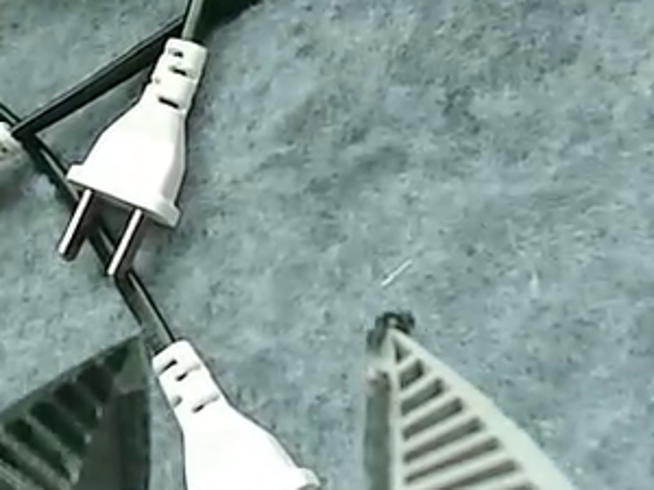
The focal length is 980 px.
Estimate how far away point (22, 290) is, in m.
0.217
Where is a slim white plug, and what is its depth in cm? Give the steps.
Location: (131, 168)
Endpoints: (92, 148), (184, 164)
Span in the image = √((184 - 92)² + (164 - 148)²) = 93 px
True span ≈ 2.0 cm
Distance = focal length · true span / span in the image = 980 · 2.0 / 93 = 21.1 cm
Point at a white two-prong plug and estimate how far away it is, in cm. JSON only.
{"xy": [243, 480], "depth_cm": 17.9}
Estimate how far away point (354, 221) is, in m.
0.196
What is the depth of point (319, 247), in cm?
19.7
